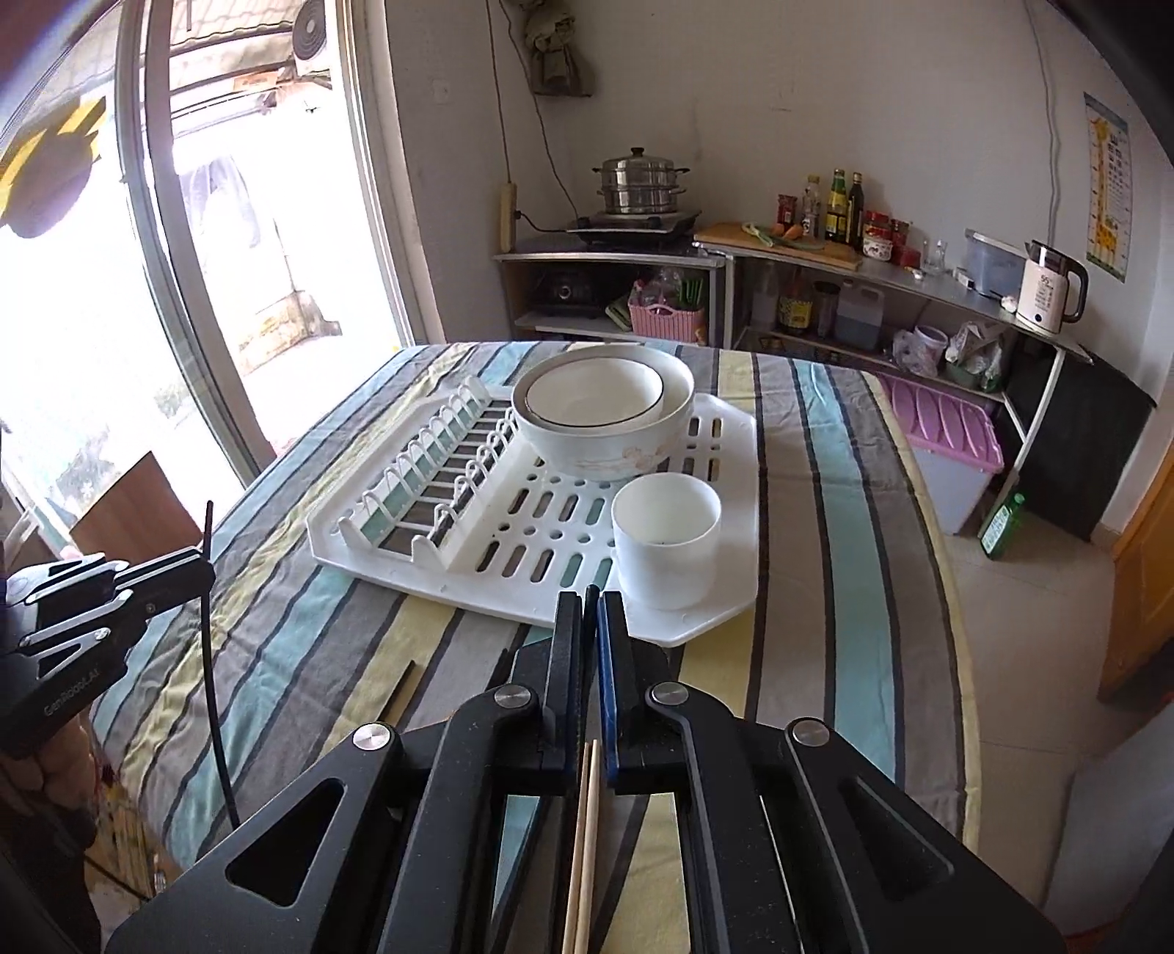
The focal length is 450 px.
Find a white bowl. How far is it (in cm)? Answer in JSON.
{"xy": [593, 455], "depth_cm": 33.3}
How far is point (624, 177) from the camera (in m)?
1.104
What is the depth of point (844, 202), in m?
1.026
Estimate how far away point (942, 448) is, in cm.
94.9
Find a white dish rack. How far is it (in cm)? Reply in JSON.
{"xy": [450, 511], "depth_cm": 34.0}
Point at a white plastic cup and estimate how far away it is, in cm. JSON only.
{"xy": [666, 518], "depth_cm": 29.5}
